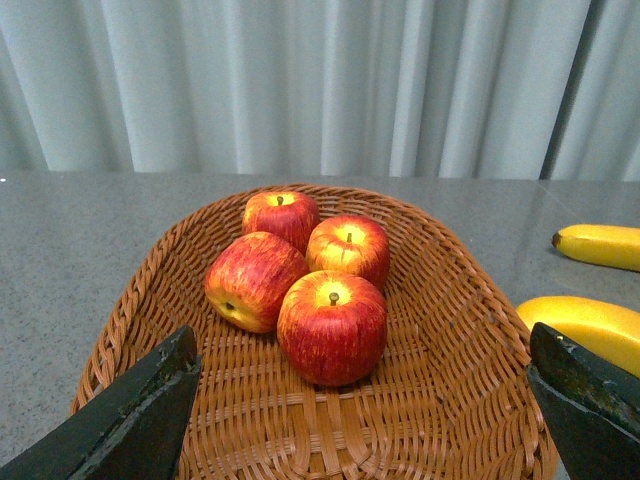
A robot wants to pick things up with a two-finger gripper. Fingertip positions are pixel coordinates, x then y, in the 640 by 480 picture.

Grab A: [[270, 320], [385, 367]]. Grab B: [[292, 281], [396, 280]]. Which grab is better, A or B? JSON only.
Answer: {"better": "A", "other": "misses"}

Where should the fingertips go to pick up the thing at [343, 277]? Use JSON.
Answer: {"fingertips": [[265, 332], [398, 334]]}

